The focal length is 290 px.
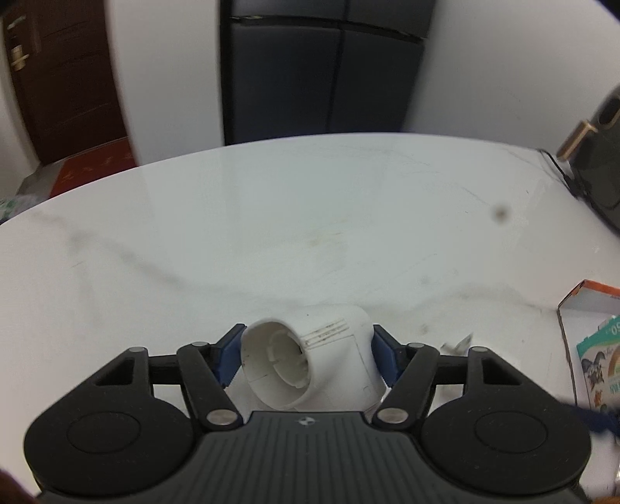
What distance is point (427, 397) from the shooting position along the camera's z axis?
0.069 metres

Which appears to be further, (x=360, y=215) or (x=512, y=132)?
(x=512, y=132)

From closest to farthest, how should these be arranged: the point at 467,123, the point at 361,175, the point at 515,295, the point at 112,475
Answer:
the point at 112,475 → the point at 515,295 → the point at 361,175 → the point at 467,123

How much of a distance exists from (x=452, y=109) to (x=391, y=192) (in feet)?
3.488

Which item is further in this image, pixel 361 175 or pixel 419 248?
pixel 361 175

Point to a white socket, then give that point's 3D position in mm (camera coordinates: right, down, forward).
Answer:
(310,361), at (0, 33, 98)

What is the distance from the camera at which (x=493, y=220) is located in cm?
30.2

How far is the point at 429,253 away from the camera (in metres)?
0.255

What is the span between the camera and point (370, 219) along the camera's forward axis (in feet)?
0.893

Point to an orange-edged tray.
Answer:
(592, 289)

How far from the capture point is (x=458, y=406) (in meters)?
0.059

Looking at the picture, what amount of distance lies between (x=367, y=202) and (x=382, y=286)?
99 millimetres

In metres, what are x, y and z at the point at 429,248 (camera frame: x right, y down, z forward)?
(0.113, -0.016, 0.259)

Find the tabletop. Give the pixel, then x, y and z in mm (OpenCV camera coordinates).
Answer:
(271, 217), at (-34, -43, 259)

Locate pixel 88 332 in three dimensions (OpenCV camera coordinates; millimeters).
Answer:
(-172, 52, 173)

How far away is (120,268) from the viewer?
0.210 m

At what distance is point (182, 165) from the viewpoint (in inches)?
11.67

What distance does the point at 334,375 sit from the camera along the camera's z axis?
0.348 ft

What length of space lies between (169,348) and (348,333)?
13.2cm

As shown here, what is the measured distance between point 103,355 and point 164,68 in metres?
0.963
